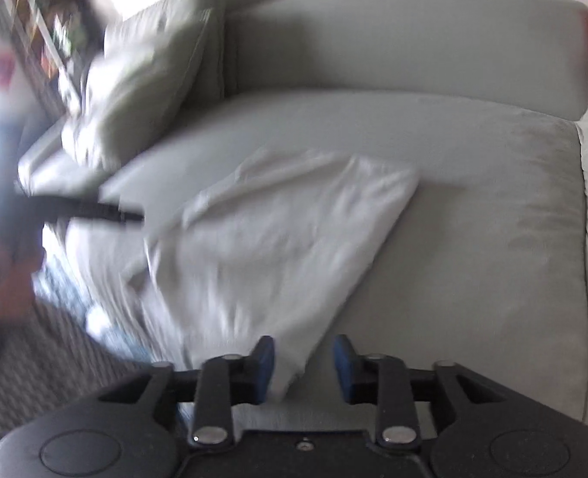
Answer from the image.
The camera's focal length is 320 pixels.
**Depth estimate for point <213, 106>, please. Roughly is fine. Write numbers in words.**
seventy-nine centimetres

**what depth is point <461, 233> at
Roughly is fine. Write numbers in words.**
twenty-eight centimetres

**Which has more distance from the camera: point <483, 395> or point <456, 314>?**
point <456, 314>

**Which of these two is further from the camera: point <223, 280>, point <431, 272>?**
point <223, 280>

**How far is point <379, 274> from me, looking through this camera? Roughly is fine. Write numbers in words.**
twenty-six centimetres

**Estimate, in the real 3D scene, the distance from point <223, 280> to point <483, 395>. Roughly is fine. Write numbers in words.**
twenty-five centimetres

